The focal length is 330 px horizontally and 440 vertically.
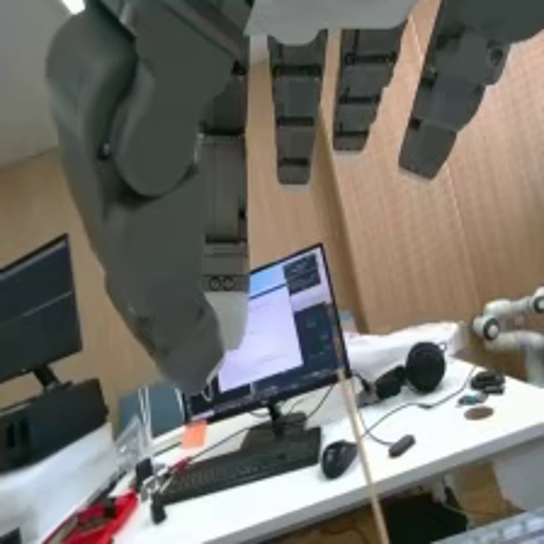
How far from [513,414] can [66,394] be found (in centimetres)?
131.4

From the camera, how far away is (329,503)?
63.8 centimetres

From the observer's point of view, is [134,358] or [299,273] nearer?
[299,273]

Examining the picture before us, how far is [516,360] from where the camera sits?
2.48 metres

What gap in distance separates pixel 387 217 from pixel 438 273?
1.601 ft

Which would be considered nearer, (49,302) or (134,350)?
(49,302)

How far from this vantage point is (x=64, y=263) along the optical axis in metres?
1.17

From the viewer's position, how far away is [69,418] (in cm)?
113.7

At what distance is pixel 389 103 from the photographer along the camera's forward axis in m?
2.54

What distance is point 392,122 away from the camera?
2539 millimetres

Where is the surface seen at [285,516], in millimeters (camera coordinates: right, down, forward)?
(19, 359, 643)

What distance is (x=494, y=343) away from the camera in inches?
90.28

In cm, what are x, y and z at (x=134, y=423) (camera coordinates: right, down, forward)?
(-47.1, 38.6, 110.8)

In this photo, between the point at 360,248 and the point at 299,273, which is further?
the point at 360,248

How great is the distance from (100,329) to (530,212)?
3.60 metres

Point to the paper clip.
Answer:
(210,392)

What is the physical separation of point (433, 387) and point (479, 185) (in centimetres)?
219.7

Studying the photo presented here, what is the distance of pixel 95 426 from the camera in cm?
122.3
